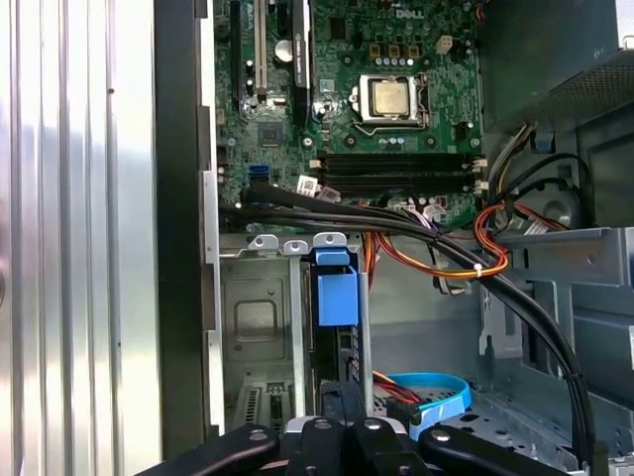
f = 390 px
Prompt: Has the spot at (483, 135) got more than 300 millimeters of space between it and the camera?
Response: Yes.

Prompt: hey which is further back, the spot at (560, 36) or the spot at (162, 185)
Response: spot at (560, 36)

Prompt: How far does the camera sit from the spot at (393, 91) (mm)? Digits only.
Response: 352

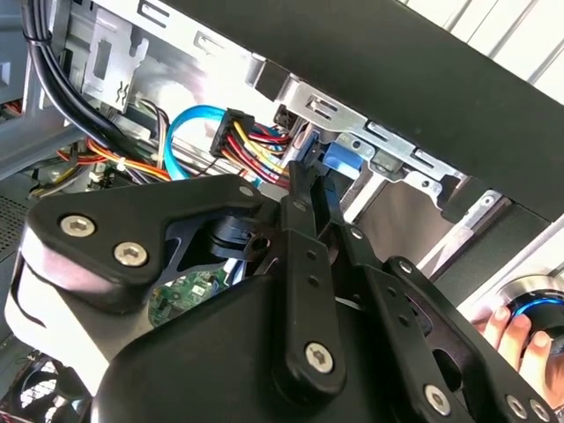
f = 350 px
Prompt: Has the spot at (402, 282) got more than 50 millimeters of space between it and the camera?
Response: Yes.

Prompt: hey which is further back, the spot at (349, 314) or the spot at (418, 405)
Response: spot at (349, 314)

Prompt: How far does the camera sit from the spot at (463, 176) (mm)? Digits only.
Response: 139

